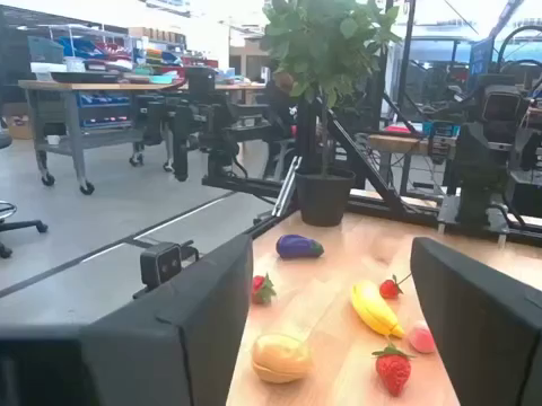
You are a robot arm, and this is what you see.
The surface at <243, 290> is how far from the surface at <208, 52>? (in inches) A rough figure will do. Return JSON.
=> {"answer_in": 221}
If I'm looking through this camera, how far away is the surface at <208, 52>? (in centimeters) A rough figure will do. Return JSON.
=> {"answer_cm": 520}
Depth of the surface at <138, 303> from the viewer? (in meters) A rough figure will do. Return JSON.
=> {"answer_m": 0.07}
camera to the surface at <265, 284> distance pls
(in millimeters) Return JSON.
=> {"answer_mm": 454}
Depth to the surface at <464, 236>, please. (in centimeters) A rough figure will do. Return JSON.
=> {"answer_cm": 67}
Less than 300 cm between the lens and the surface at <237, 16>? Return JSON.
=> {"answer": false}
